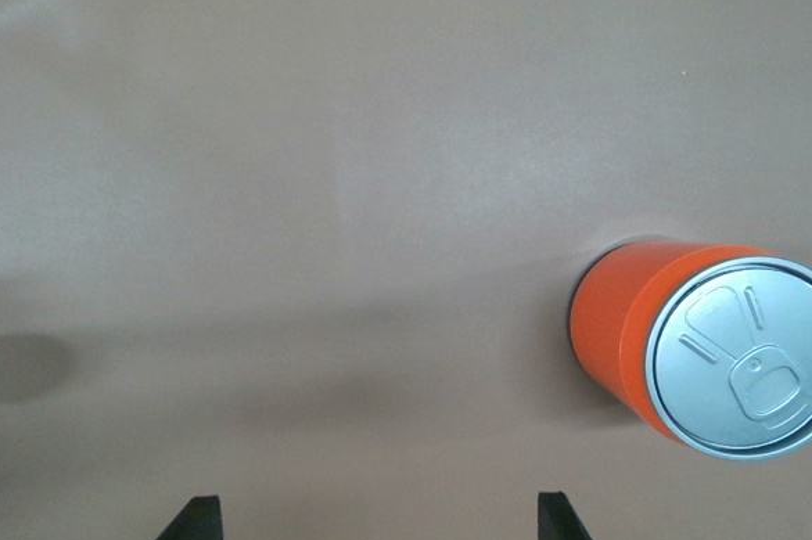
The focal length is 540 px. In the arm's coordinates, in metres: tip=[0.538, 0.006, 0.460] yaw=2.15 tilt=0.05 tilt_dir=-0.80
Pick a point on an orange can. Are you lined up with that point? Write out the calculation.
Orange can: at (725, 342)
Where the gripper would land: (424, 307)
Gap right in the picture ≈ 0.245 m
Gap up in the picture ≈ -0.006 m
Picture right, in the arm's axes = (cos(yaw), sin(yaw)) = (cos(2.15), sin(2.15)) = (-0.547, 0.837)
Picture up, in the arm's axes = (-sin(yaw), cos(yaw)) = (-0.837, -0.547)
Move = gap right · picture right + gap up · picture up = 0.245 · (-0.547, 0.837) + (-0.006) · (-0.837, -0.547) = (-0.129, 0.208) m
Goal = tip + move = (0.538, 0.006) + (-0.129, 0.208) = (0.409, 0.214) m
Length of the move = √((-0.129)² + 0.208²) = 0.245 m
Lined up (within 0.02 m)? 0.245 ≥ 0.02, so no
